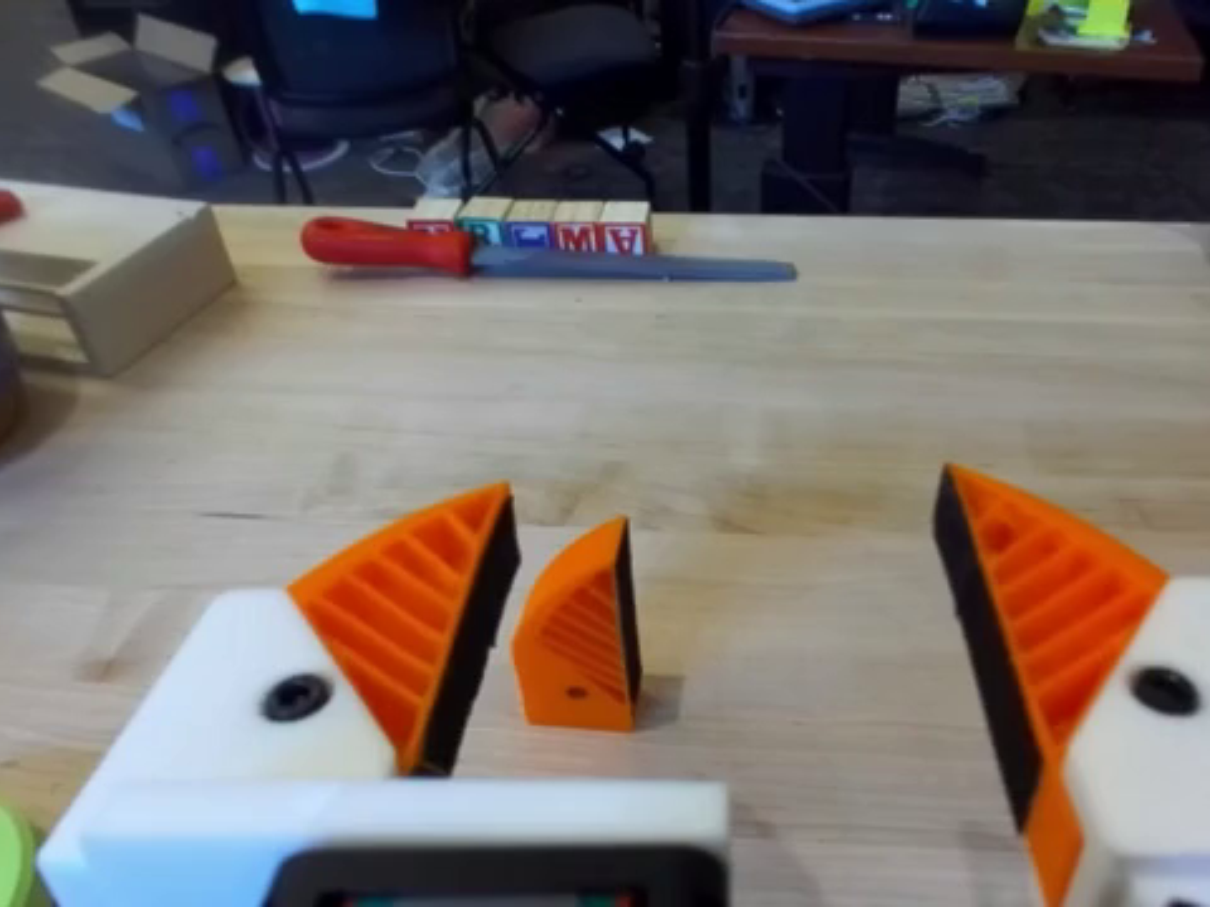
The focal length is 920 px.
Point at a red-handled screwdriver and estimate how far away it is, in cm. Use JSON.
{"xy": [346, 240], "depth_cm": 57.0}
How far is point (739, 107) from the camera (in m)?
3.180
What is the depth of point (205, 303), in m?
0.557
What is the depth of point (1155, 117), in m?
3.109
